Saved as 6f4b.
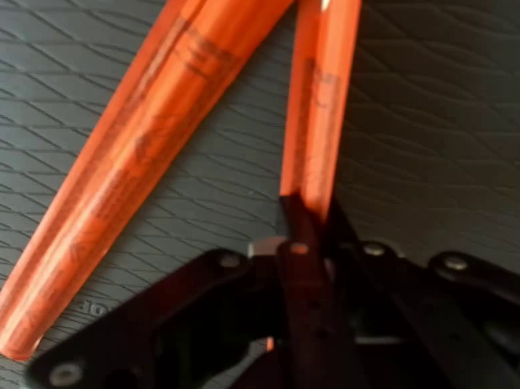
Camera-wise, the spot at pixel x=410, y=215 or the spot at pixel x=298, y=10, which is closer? spot at pixel x=298, y=10
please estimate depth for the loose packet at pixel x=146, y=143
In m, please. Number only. 0.147
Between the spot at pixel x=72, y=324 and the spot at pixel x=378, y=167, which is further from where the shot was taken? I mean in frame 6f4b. spot at pixel x=72, y=324
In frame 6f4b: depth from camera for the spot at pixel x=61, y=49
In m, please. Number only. 0.145
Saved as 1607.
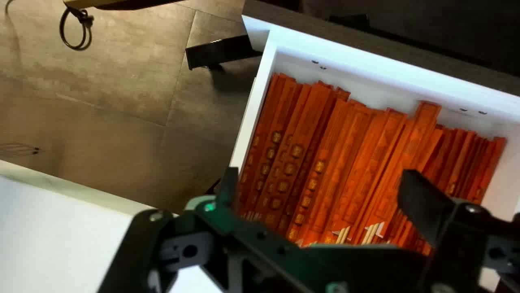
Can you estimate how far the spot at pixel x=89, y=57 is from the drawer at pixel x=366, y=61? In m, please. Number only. 1.044
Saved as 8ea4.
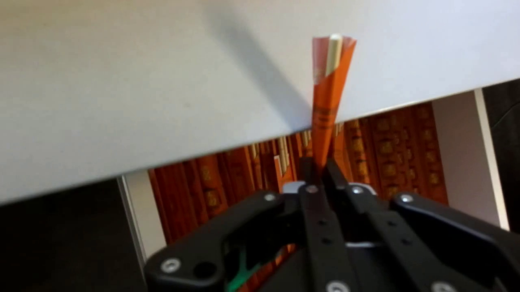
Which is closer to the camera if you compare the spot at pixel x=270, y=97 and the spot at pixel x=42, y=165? spot at pixel x=42, y=165
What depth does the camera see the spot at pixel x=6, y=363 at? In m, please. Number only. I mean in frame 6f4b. 0.239
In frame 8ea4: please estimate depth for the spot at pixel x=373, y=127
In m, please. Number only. 0.356
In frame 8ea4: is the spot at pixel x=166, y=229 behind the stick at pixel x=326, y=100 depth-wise yes
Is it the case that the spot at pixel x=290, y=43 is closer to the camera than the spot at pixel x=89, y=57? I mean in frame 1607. yes
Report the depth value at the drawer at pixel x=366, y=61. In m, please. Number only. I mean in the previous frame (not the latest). 0.345
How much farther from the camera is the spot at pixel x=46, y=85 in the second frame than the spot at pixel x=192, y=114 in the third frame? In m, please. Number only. 0.936
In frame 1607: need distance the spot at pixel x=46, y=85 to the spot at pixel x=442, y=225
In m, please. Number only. 1.295
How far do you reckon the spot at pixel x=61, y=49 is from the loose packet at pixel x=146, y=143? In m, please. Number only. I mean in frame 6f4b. 0.039
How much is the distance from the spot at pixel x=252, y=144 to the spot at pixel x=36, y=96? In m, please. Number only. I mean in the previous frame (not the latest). 1.041
